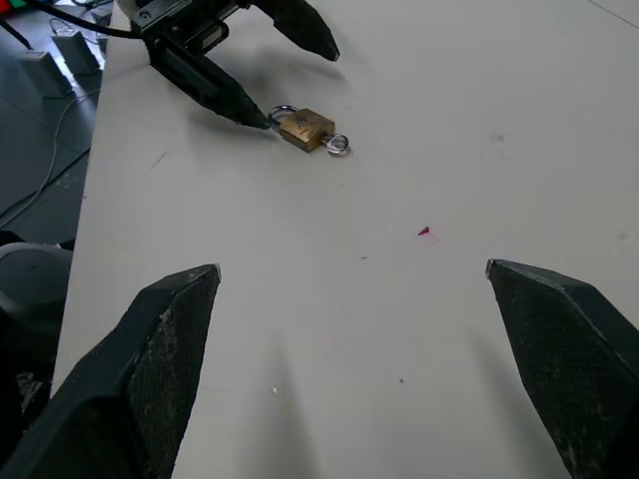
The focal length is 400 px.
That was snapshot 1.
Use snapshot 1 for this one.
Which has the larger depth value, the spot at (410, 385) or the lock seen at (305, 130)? the lock seen at (305, 130)
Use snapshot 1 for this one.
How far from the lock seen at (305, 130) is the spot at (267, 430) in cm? 16.0 centimeters
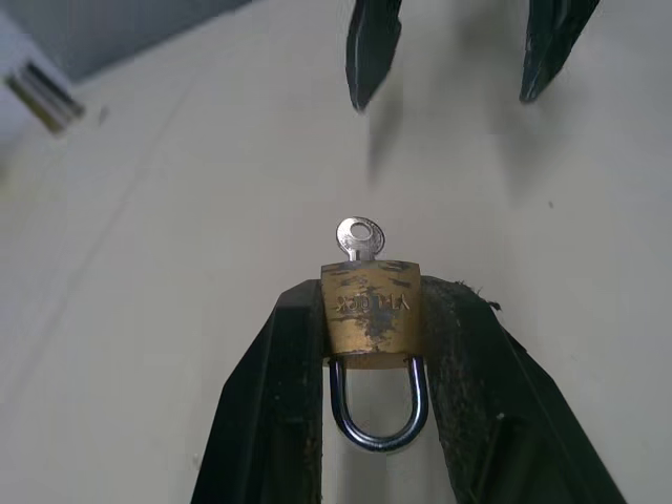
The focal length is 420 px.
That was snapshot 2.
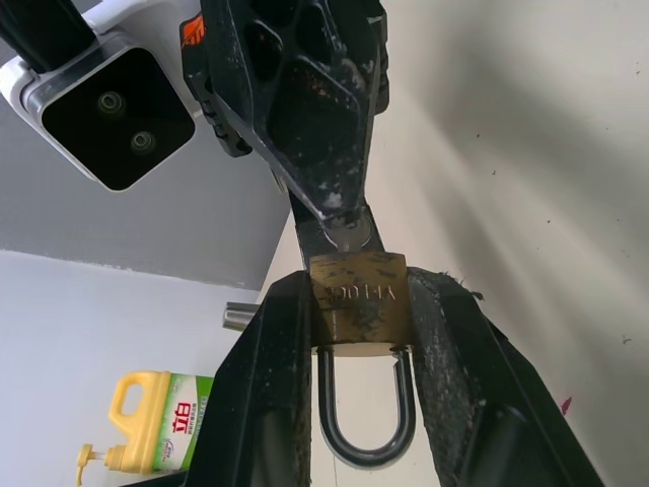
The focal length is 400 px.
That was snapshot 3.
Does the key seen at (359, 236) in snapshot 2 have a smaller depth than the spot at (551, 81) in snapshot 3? yes
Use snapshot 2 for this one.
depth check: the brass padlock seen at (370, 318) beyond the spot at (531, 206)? no
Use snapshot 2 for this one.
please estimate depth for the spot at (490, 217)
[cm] 17.0 centimeters
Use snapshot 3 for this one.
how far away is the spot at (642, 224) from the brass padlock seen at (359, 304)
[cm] 10.0 centimeters
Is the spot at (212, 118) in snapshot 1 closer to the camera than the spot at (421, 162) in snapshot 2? no
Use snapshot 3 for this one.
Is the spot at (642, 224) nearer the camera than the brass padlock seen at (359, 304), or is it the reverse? the brass padlock seen at (359, 304)
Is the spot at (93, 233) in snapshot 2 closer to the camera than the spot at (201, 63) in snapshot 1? no
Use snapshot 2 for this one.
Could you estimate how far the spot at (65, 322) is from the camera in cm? 24.0 centimeters
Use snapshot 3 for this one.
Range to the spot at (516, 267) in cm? 16.9 centimeters
